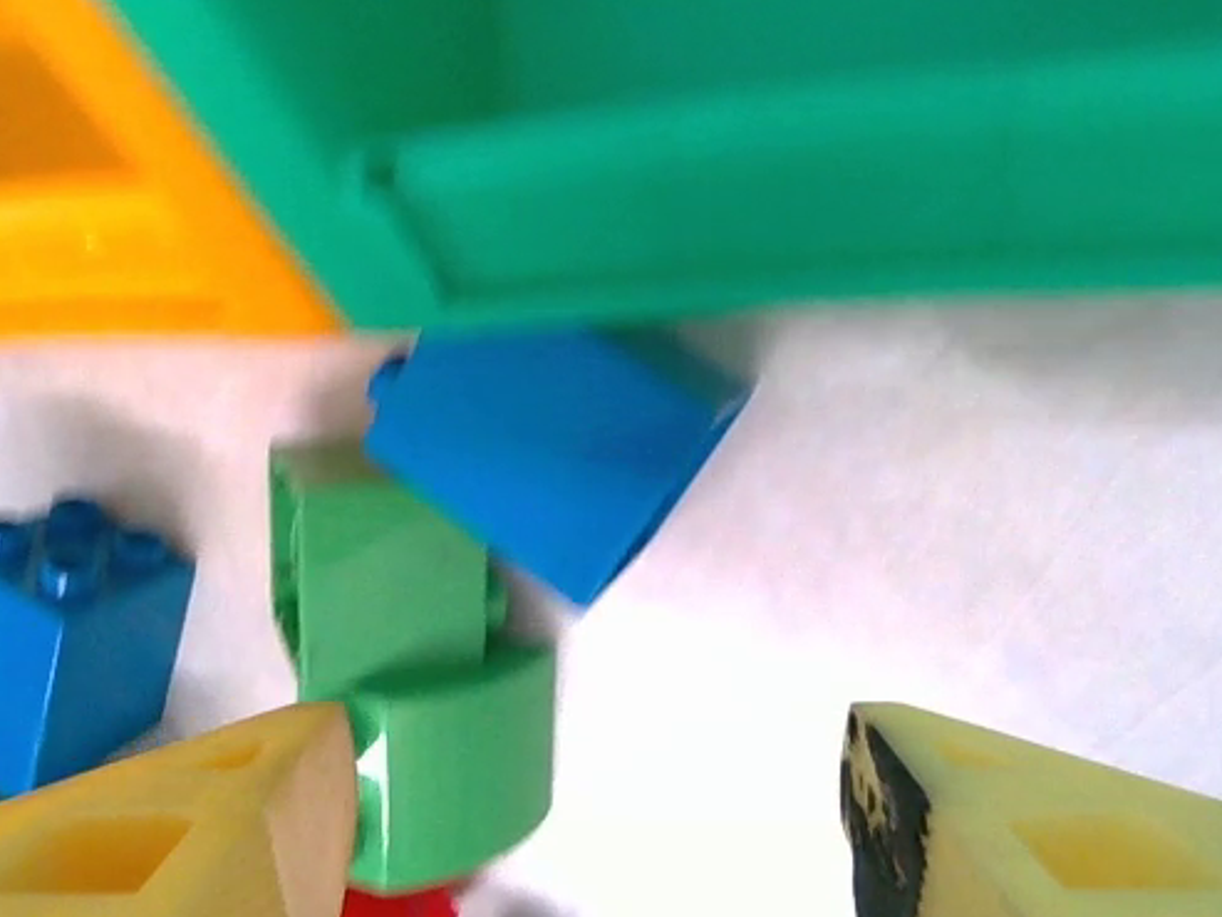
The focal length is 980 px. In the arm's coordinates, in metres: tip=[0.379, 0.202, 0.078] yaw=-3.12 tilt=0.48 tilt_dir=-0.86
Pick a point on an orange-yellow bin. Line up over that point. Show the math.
Orange-yellow bin: at (122, 229)
Spot straight below the gripper: (721, 573)
Offset right in the picture ≈ -0.066 m
Offset up in the picture ≈ 0.052 m
Picture right, in the arm's axes = (cos(yaw), sin(yaw)) = (cos(-3.12), sin(-3.12)) = (-1.000, -0.022)
Picture up, in the arm's axes = (-sin(yaw), cos(yaw)) = (0.022, -1.000)
Move = offset right · picture right + offset up · picture up = -0.066 · (-1.000, -0.022) + 0.052 · (0.022, -1.000) = (0.067, -0.051) m
Goal = tip + move = (0.379, 0.202) + (0.067, -0.051) = (0.446, 0.151) m
Length of the move = √(0.067² + (-0.051)²) = 0.084 m
Lined up before the move (within 0.02 m)? 0.084 ≥ 0.02, so no
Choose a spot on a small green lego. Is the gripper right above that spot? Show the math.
Small green lego: at (452, 742)
Spot straight below the gripper: (721, 573)
Offset right in the picture ≈ -0.038 m
Offset up in the picture ≈ -0.024 m
Picture right, in the arm's axes = (cos(yaw), sin(yaw)) = (cos(-3.12), sin(-3.12)) = (-1.000, -0.022)
Picture up, in the arm's axes = (-sin(yaw), cos(yaw)) = (0.022, -1.000)
Move = offset right · picture right + offset up · picture up = -0.038 · (-1.000, -0.022) + (-0.024) · (0.022, -1.000) = (0.037, 0.025) m
Goal = tip + move = (0.379, 0.202) + (0.037, 0.025) = (0.416, 0.227) m
Length of the move = √(0.037² + 0.025²) = 0.045 m
Lined up (within 0.02 m)? 0.045 ≥ 0.02, so no
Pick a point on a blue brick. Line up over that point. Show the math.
Blue brick: at (50, 630)
Spot straight below the gripper: (721, 573)
Offset right in the picture ≈ -0.105 m
Offset up in the picture ≈ -0.011 m
Picture right, in the arm's axes = (cos(yaw), sin(yaw)) = (cos(-3.12), sin(-3.12)) = (-1.000, -0.022)
Picture up, in the arm's axes = (-sin(yaw), cos(yaw)) = (0.022, -1.000)
Move = offset right · picture right + offset up · picture up = -0.105 · (-1.000, -0.022) + (-0.011) · (0.022, -1.000) = (0.105, 0.013) m
Goal = tip + move = (0.379, 0.202) + (0.105, 0.013) = (0.484, 0.215) m
Length of the move = √(0.105² + 0.013²) = 0.106 m
Lined up before the move (within 0.02 m)? 0.106 ≥ 0.02, so no
